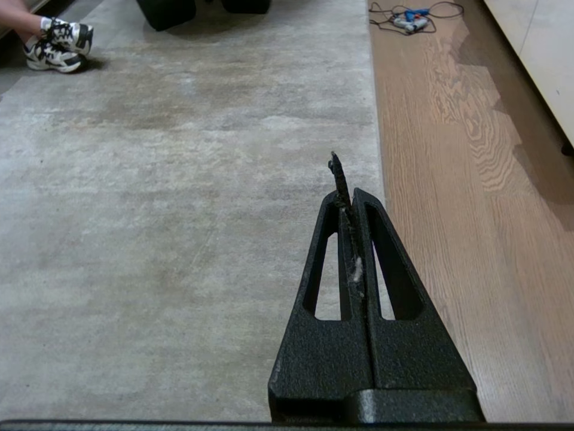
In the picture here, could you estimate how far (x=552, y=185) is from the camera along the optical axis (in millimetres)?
974

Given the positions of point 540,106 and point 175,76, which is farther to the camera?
point 175,76

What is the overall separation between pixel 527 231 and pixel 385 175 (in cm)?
38.7

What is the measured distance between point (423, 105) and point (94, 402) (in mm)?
1211

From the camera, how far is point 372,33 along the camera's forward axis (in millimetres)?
1645

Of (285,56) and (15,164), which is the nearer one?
(15,164)

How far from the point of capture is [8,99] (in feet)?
5.120

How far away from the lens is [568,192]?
3.123ft

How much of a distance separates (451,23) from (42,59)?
171.5 cm

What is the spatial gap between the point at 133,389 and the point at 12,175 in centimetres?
86.4

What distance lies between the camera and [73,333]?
870mm

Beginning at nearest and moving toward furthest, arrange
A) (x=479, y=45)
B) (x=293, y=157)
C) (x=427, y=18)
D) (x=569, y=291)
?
(x=569, y=291), (x=293, y=157), (x=479, y=45), (x=427, y=18)

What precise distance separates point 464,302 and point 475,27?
1.332 meters

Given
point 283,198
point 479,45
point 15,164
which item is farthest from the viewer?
point 479,45

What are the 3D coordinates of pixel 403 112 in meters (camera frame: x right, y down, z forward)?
(0.384, -0.339, 1.251)

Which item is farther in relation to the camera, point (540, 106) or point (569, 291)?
point (540, 106)

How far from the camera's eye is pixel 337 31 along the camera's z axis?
65.99 inches

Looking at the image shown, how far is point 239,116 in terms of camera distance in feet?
4.363

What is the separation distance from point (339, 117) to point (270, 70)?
41.2 cm

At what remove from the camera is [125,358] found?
81.7 centimetres

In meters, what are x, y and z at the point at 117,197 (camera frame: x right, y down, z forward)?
(-0.478, -0.051, 1.133)

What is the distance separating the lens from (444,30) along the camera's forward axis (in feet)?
5.233

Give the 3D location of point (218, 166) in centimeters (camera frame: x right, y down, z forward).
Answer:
(-20.2, -14.8, 117.3)
